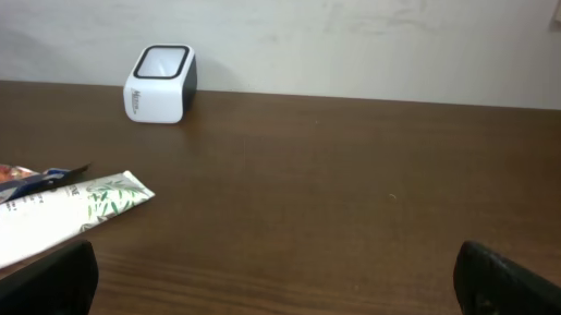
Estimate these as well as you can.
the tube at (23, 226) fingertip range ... 0.30 m
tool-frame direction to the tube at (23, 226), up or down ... down
